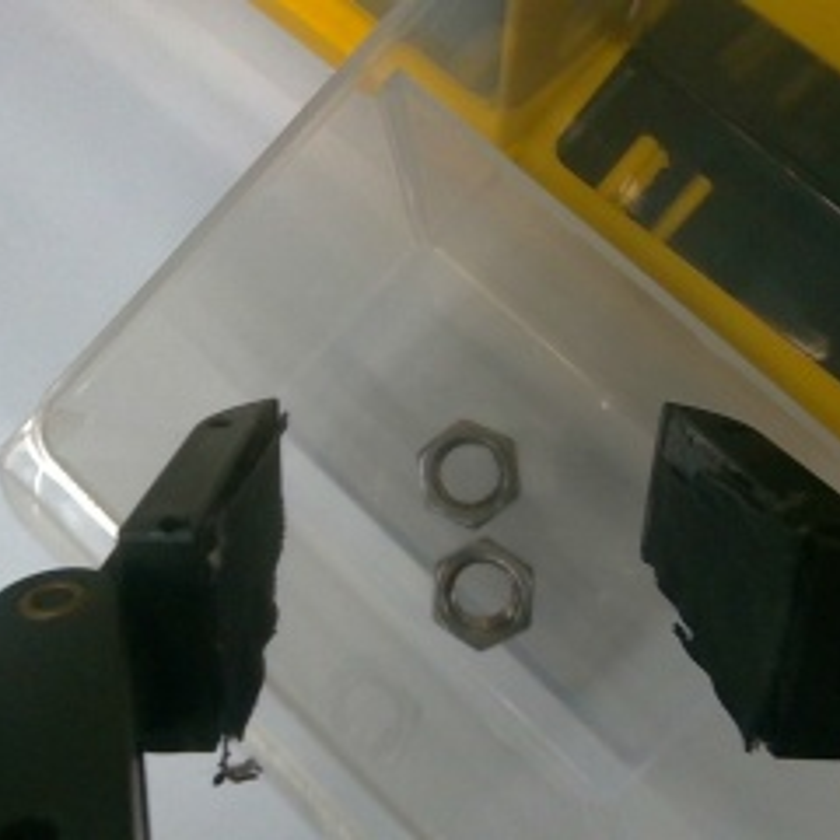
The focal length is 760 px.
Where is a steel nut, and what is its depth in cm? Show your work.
Position in the image: (481, 628)
Edge pixels: (484, 540), (484, 649)
Size in the image = 649 - 540 = 109 px
Real size ≈ 2.3 cm
Distance = focal length · real size / size in the image = 760 · 2.3 / 109 = 16.0 cm
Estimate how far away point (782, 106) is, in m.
0.171
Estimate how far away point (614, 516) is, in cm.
18.9
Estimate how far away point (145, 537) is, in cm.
6.8
